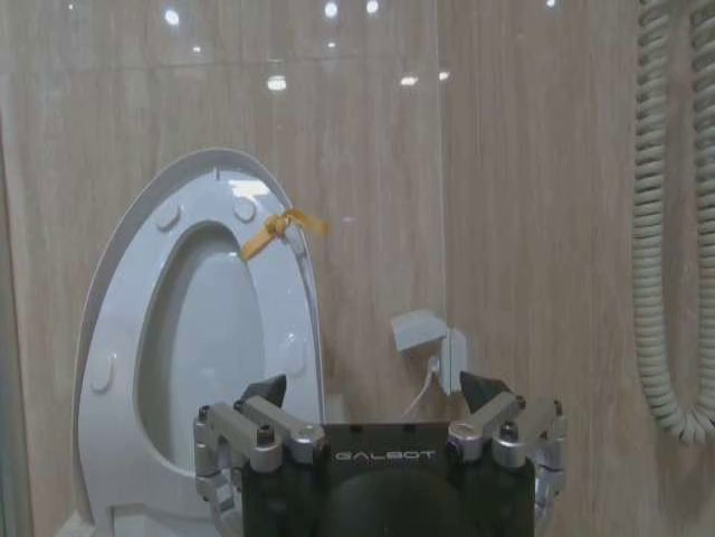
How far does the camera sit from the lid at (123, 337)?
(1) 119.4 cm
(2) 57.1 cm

2

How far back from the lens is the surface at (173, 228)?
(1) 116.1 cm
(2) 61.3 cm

2

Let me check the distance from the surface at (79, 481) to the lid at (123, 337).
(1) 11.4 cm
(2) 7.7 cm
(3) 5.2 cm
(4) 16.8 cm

4

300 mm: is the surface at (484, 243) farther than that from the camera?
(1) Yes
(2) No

1

